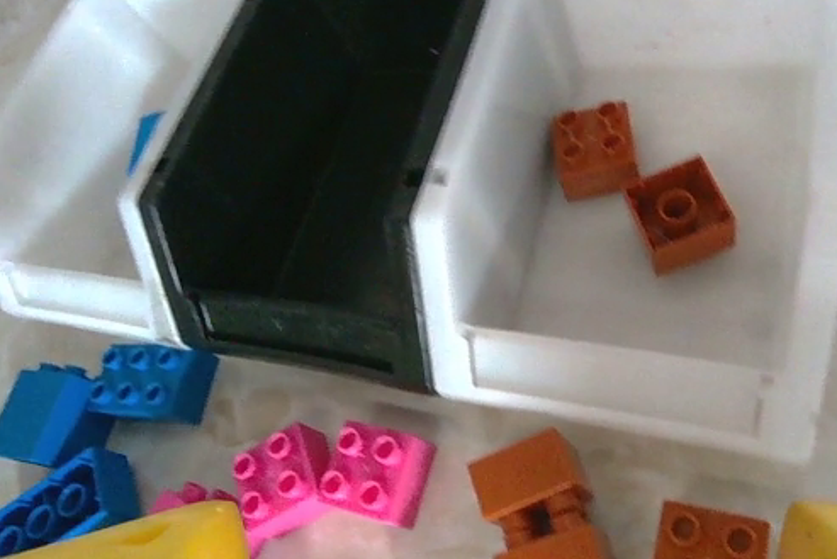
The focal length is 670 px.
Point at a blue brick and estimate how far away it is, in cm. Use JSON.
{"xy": [89, 493], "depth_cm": 27.3}
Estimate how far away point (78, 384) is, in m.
0.294
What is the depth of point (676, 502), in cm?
20.3
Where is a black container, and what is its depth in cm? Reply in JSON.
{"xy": [277, 199], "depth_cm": 30.6}
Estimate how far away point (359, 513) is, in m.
0.233
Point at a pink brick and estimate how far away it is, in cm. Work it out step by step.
Position in the image: (376, 479)
Edge pixels: (332, 459), (423, 486)
Apparent span = sqrt((423 - 332)^2 + (486 - 459)^2) = 95 px
Actual span ≈ 3.5 cm
Depth = focal length * actual span / apparent span = 670 * 3.5 / 95 = 24.7 cm
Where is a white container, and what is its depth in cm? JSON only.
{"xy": [710, 9], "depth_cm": 26.2}
